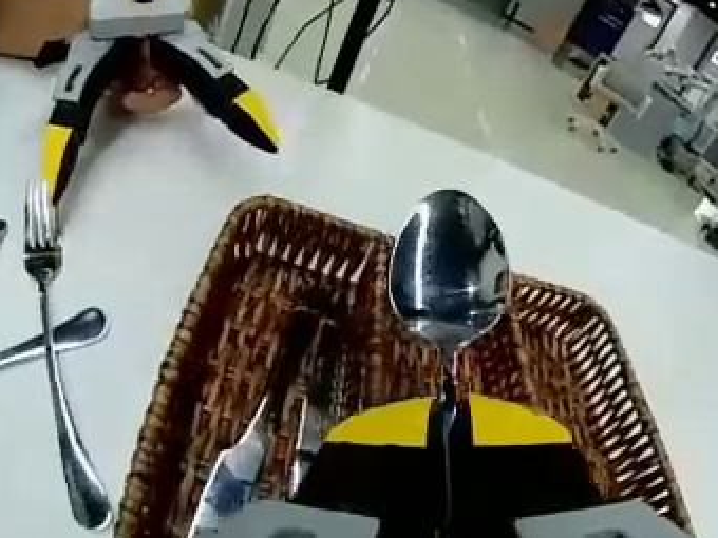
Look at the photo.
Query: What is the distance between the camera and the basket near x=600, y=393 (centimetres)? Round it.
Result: approx. 25 centimetres
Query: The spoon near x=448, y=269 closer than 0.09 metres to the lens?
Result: no
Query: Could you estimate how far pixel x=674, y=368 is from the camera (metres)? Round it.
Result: approx. 0.34 metres
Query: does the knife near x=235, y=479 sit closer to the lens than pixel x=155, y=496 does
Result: no
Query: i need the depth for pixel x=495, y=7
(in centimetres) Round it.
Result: approx. 474 centimetres
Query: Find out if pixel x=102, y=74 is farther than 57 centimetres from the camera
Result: no
